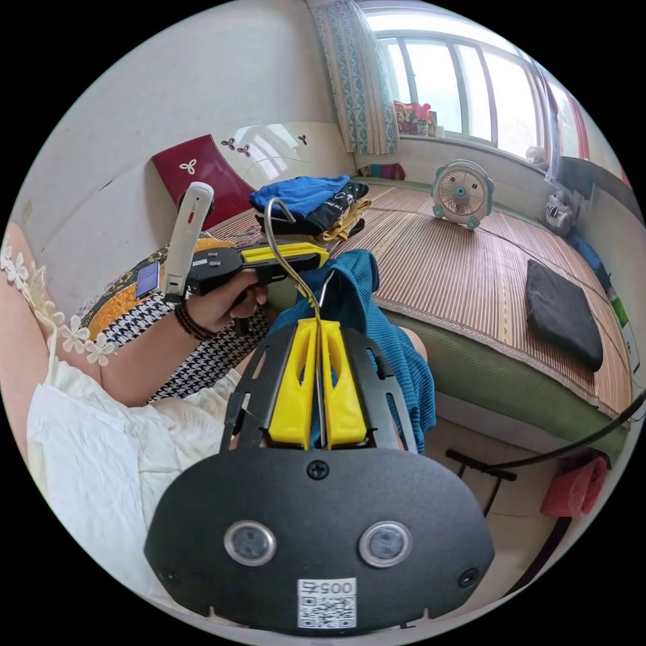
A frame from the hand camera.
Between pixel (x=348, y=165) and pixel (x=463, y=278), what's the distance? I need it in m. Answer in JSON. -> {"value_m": 1.689}
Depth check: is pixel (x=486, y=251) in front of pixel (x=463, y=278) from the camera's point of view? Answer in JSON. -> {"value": false}
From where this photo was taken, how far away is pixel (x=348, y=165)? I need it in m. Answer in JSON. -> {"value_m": 1.385}
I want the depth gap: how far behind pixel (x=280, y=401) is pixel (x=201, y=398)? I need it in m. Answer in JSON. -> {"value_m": 0.212}
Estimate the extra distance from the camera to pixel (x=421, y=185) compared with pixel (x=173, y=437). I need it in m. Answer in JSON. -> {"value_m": 1.036}
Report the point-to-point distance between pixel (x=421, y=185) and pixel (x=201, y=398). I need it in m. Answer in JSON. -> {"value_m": 1.895}
